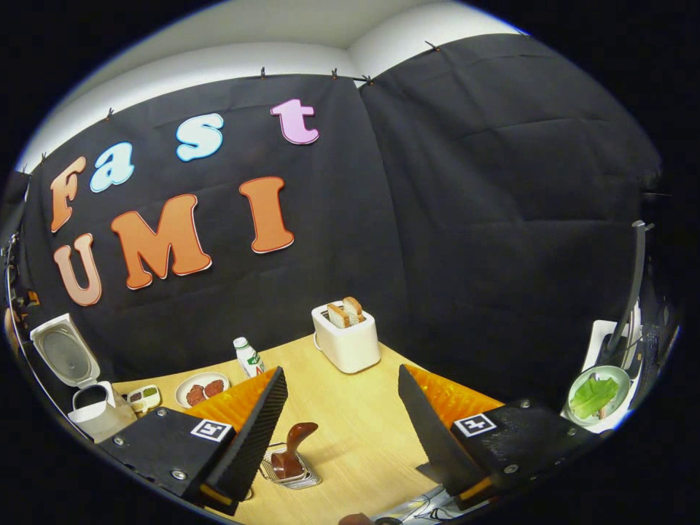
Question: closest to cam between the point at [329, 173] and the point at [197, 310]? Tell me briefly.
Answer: The point at [197, 310], I think.

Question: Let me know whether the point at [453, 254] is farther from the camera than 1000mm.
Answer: No.

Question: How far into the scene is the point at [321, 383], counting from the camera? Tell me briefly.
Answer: Somewhere near 541mm.

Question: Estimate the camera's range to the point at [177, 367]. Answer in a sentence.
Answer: It's 666mm away.

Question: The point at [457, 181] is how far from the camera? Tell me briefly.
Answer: 712mm or so.

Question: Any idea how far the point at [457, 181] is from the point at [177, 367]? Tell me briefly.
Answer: Looks like 1349mm.

